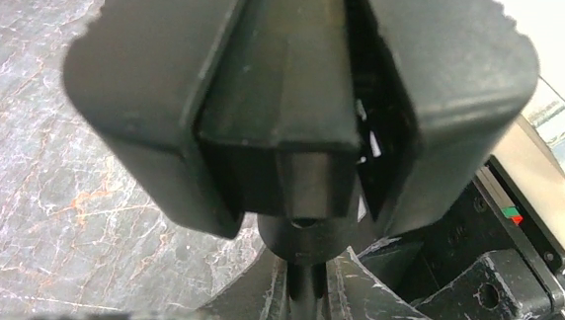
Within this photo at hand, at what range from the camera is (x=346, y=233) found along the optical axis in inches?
3.70

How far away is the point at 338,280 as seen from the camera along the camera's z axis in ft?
0.31

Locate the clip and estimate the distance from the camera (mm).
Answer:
[285, 95], 53 mm

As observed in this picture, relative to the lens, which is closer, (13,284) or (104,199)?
(13,284)

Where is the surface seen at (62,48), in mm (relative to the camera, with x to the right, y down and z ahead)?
(-235, -119, 483)

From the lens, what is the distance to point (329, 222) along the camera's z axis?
87mm

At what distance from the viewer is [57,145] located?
1.332 ft

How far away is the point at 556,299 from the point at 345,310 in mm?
85

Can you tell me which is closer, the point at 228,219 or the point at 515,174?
the point at 228,219

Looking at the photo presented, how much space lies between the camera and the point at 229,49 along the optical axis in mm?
56

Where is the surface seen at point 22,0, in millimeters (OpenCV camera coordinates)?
(-300, -184, 527)

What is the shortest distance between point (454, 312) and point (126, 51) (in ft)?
0.44

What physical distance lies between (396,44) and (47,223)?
375 millimetres

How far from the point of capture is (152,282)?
0.33 meters

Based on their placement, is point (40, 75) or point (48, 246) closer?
point (48, 246)

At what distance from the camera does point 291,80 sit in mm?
54

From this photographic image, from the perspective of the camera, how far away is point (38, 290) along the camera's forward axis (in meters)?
0.33

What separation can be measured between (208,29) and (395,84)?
0.95 inches
